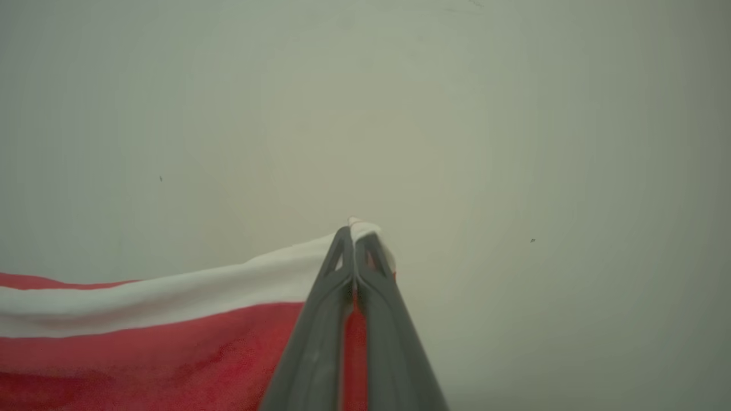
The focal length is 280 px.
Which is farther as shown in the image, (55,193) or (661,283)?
(55,193)

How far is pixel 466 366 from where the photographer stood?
1.553 ft

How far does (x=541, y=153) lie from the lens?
16.11 inches

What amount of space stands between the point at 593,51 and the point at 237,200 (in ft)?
1.860

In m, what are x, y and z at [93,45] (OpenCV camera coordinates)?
(-0.488, -0.326, 0.469)

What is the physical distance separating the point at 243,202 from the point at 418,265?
302mm

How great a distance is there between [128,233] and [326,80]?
434 mm

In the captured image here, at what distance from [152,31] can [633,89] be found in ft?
2.468

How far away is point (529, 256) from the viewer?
0.432 metres

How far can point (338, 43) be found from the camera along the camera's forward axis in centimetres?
42.9

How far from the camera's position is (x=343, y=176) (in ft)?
1.427

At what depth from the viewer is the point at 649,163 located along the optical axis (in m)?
0.385

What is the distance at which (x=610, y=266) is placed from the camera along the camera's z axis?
423mm

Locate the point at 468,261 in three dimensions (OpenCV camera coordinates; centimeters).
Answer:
(16.0, 5.4, 44.2)

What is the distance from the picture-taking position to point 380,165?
0.429 meters

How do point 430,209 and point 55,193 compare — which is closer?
point 430,209

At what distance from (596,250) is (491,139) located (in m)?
0.234

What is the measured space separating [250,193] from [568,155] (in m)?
0.487

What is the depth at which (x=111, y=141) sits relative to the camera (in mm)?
457

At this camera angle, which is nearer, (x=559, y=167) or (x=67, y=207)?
(x=559, y=167)

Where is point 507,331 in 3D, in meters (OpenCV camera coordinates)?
(0.232, 0.171, 0.456)
